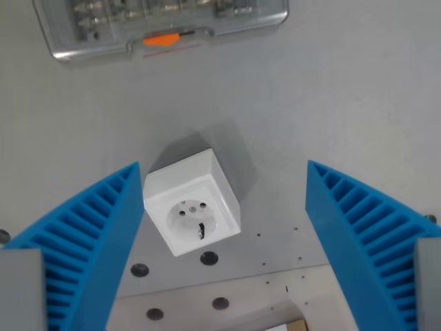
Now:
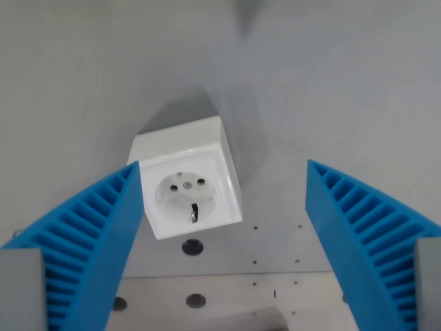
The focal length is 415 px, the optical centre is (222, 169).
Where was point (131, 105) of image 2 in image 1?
[139, 151]
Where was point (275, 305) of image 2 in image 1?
[289, 299]
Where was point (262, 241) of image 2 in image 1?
[267, 245]
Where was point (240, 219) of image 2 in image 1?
[238, 231]
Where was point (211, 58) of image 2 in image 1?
[196, 105]
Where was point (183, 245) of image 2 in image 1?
[201, 257]
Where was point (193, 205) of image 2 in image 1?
[200, 224]
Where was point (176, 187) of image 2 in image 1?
[183, 212]
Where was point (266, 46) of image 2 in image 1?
[238, 89]
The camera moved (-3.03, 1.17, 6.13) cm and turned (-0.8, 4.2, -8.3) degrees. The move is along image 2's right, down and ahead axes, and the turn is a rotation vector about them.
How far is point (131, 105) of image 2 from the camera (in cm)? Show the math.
Same point in image 1: (139, 151)
Lens distortion: small
With the camera's turn undone = (139, 151) rotated by (0.8, -4.2, 8.3) degrees = (111, 131)
Parallax in y = 131 - 105 = 26 px
Pixels from centre = 131 - 169 = -38 px
Depth = (focal length · move down - pixels from centre · move ahead) / parallax = (415 · 1.17 - (-38) · 6.13) / 26 = (485.55 - (-232.94)) / 26 = 718.49 / 26 = 27.6 cm
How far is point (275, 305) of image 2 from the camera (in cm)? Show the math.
Same point in image 1: (289, 299)
Lens distortion: small
With the camera's turn undone = (289, 299) rotated by (0.8, -4.2, 8.3) degrees = (239, 298)
Parallax in x = 239 - 275 = -36 px
Pixels from centre = 239 - 222 = 17 px
Depth = (focal length · move right - pixels from centre · move ahead) / parallax = (415 · (-3.03) - 17 · 6.13) / (-36) = (-1257.45 - 104.21) / (-36) = -1361.66 / (-36) = 37.8 cm
